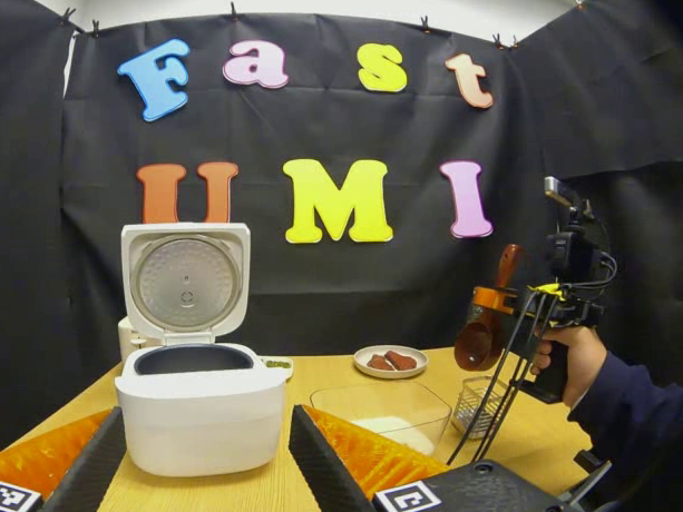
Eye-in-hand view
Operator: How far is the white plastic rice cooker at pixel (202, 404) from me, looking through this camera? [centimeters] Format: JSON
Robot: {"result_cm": 34.0}
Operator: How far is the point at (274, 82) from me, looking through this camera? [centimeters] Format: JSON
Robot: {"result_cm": 103.1}
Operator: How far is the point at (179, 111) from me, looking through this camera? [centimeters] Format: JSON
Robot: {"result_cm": 95.6}
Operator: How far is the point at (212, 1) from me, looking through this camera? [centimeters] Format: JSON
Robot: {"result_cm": 100.8}
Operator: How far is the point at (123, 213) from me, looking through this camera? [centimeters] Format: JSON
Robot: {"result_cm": 90.1}
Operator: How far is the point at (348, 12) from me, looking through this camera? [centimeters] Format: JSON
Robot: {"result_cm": 106.2}
